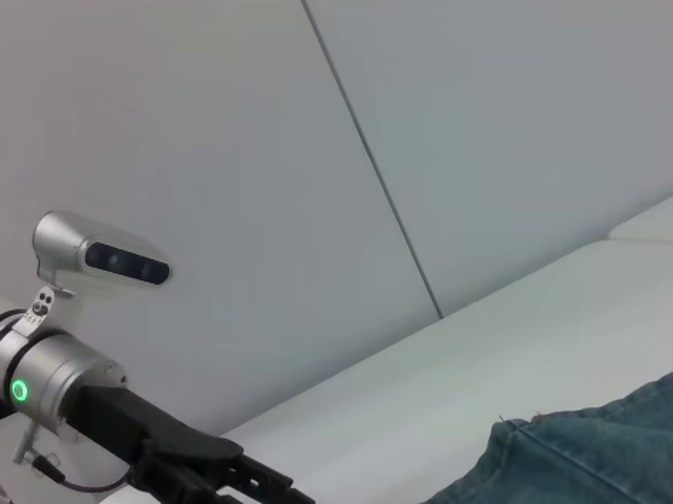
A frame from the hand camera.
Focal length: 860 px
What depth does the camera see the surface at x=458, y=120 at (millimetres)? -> 892
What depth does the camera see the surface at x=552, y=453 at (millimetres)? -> 477
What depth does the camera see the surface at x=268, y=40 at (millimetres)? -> 840
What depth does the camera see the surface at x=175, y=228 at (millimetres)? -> 843
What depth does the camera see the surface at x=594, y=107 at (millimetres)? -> 924
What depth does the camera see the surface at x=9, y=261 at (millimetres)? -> 813
